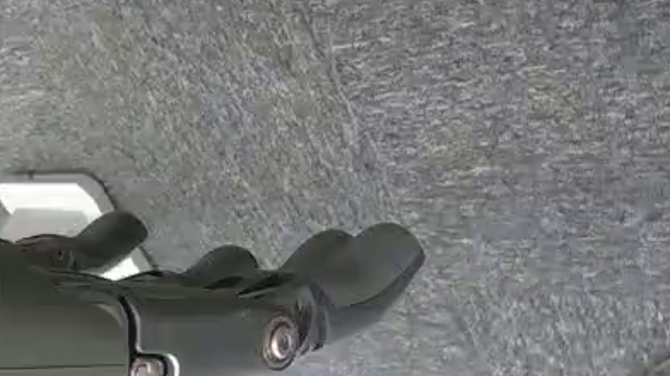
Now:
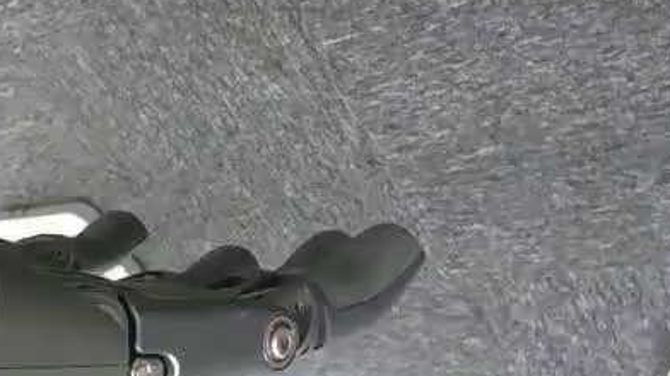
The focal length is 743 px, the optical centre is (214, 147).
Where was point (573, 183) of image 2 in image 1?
[563, 210]
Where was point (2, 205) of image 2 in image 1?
[9, 169]
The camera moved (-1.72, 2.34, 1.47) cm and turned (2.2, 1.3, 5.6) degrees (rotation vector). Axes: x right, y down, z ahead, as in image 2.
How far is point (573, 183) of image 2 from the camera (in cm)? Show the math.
In image 1: (563, 210)
Lens distortion: small
Without the rotation = (563, 210) rotated by (-2.2, -1.3, -5.6) degrees = (550, 205)
Shift in x = 550 - 573 = -23 px
Pixels from centre = 550 - 214 = 336 px
Depth = (focal length * move right - pixels from centre * move ahead) / shift = (743 * (-1.72) - 336 * 1.47) / (-23) = (-1277.96 - 493.92) / (-23) = -1771.88 / (-23) = 77.0 cm
